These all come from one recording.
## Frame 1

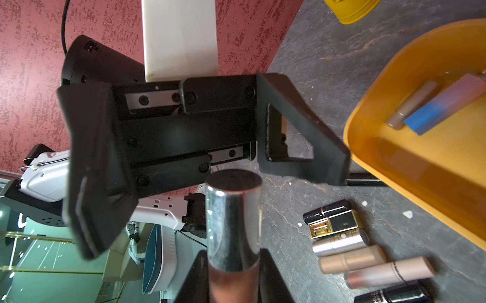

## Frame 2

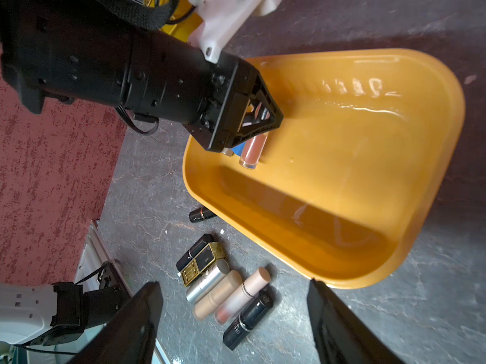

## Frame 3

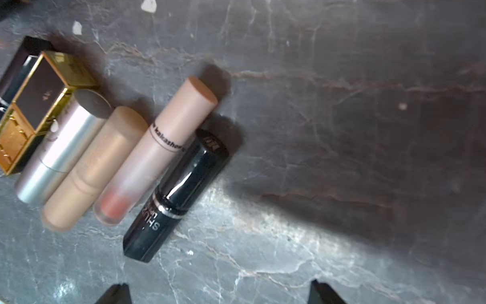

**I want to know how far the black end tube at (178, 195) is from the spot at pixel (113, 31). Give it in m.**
0.09 m

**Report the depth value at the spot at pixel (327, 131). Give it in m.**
0.13 m

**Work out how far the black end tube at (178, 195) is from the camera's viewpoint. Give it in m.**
0.13 m

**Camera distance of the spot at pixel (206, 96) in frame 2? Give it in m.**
0.16 m

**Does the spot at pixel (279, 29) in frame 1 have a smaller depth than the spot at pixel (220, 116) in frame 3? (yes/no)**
no

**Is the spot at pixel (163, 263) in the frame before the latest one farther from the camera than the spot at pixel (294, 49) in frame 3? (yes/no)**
yes

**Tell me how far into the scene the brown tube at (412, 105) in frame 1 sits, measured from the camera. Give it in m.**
0.26 m

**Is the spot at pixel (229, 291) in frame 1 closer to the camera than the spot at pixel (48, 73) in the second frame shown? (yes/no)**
yes

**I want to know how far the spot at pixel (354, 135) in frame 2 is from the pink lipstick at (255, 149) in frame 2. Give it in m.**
0.11 m

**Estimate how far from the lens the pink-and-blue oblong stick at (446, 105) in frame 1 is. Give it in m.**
0.23 m

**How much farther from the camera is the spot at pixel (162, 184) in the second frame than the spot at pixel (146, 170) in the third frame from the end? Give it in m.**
0.31 m

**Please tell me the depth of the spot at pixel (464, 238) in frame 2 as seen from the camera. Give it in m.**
0.16 m

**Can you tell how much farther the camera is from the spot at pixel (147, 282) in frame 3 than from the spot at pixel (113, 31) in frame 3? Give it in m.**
0.03 m

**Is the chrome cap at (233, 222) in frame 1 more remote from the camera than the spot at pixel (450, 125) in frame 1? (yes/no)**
no

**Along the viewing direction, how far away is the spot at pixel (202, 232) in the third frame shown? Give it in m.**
0.15 m

